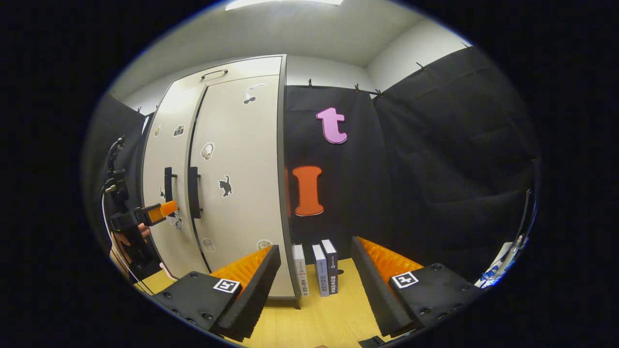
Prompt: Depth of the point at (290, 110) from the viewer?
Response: 85.3 centimeters

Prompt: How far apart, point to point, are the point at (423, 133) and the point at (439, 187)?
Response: 37.1 centimeters

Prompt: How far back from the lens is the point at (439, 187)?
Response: 63.4 centimeters

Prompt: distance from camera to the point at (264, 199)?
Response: 33.6 centimeters

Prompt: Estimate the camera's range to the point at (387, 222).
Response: 89.5 centimeters

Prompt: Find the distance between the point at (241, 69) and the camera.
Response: 36.8 centimeters

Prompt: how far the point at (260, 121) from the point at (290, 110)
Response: 58.4 centimeters

